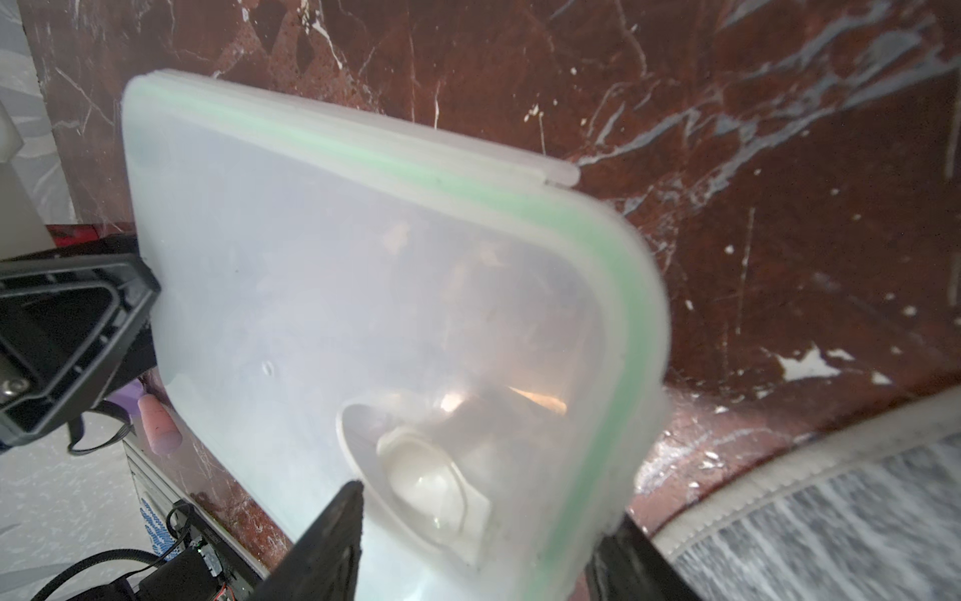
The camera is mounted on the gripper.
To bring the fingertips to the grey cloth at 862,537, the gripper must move 107mm right, 7mm down and 6mm back.
